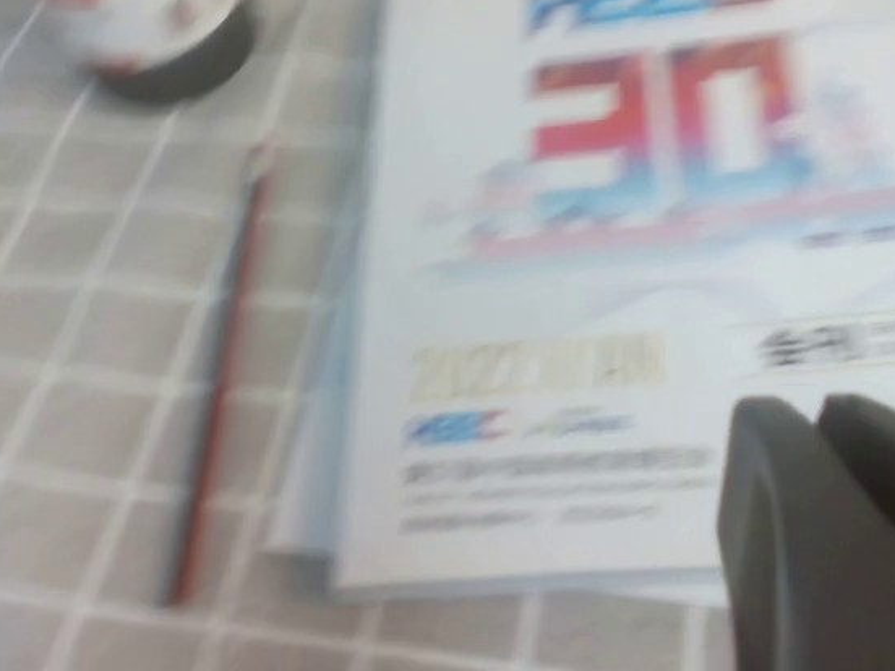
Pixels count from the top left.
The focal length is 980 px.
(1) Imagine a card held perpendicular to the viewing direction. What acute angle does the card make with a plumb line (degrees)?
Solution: 59
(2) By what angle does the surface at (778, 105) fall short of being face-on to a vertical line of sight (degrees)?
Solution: 1
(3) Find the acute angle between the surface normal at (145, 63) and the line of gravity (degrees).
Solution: 86
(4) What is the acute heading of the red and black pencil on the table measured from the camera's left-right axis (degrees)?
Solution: 87
